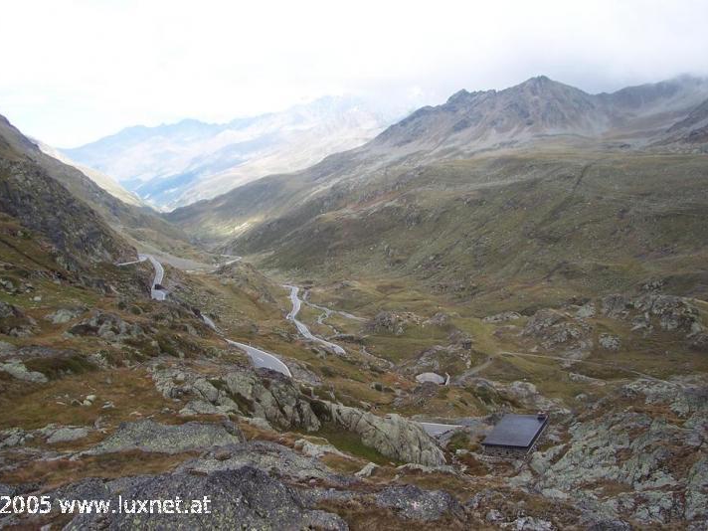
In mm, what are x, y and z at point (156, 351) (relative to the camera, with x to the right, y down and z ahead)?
(-29233, 12745, 74621)

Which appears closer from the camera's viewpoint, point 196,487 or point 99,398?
point 196,487

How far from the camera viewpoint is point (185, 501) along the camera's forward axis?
2722 centimetres

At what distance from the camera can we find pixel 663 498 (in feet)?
118

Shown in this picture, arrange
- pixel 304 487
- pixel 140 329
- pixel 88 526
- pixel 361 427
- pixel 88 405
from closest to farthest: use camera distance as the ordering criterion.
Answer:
pixel 88 526 → pixel 304 487 → pixel 88 405 → pixel 361 427 → pixel 140 329

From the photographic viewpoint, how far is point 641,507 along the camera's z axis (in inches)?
1413

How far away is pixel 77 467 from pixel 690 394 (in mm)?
63689

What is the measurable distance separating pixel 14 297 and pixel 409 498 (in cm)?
7338

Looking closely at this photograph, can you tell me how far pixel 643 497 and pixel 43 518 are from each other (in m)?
39.5

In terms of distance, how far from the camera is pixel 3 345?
56423mm

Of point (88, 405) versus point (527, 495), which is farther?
point (88, 405)

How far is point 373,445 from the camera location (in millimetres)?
60090

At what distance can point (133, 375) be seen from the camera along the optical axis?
201ft

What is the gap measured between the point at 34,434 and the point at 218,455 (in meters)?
17.2

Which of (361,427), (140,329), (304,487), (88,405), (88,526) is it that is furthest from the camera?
(140,329)

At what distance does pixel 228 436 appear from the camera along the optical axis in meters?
45.2

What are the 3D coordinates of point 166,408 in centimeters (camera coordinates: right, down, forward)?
(-1944, 1479, 5227)

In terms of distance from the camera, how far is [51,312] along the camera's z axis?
74958mm

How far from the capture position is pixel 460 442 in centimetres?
7774

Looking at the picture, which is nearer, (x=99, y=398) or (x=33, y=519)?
(x=33, y=519)

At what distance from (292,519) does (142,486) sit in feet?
28.8

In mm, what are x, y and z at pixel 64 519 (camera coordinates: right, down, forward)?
(-16261, 14251, 28160)

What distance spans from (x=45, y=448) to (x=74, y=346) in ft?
81.7
